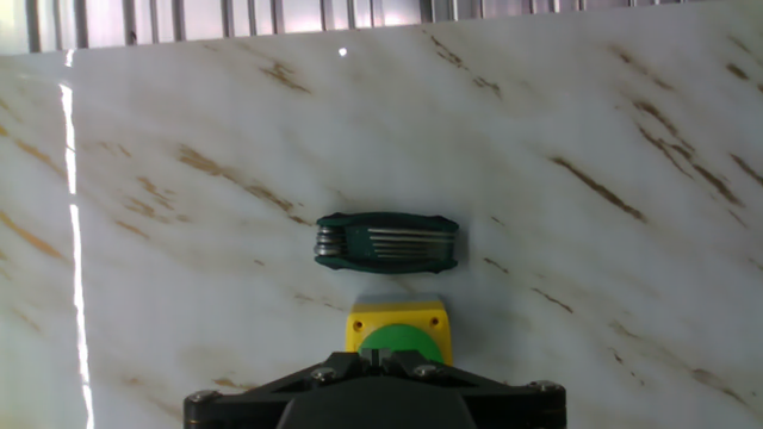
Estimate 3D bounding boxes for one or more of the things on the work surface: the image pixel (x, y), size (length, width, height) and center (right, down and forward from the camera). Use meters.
- green folding hex key set: [371, 242]; [0.108, 0.047, 0.020]; [0.004, 0.022, 0.428] m

